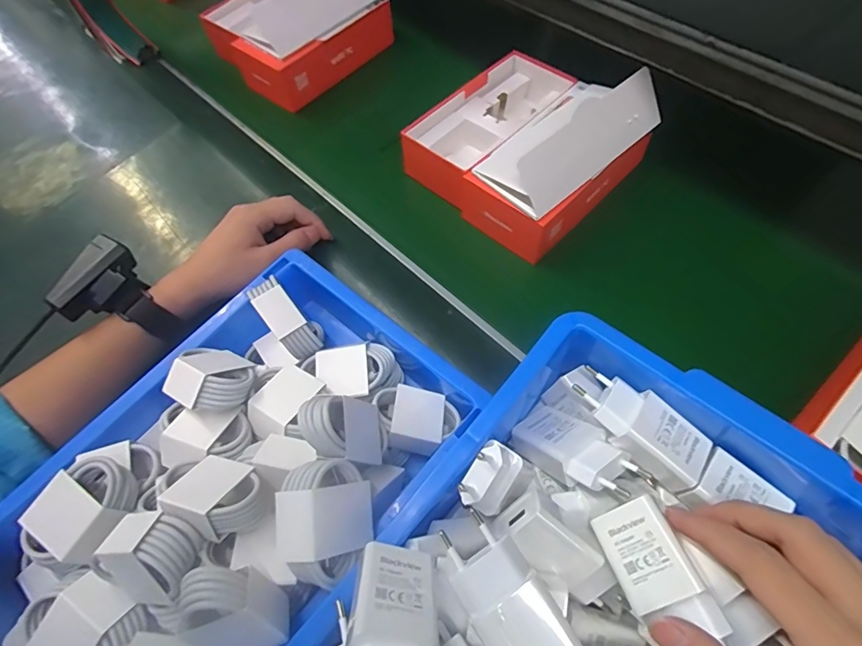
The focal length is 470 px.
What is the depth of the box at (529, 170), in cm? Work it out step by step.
Edges: (483, 233), (647, 68)
Actual size ≈ 22.7 cm
Apparent size = √((647 − 483)² + (233 − 68)²) = 233 px
Distance from the camera = focal length × actual size ÷ apparent size = 470 × 22.7 ÷ 233 = 45.8 cm
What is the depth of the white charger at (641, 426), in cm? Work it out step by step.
Edges: (575, 380), (697, 485)
Actual size ≈ 9.7 cm
Apparent size = √((697 − 575)² + (485 − 380)²) = 161 px
Distance from the camera = focal length × actual size ÷ apparent size = 470 × 9.7 ÷ 161 = 28.3 cm
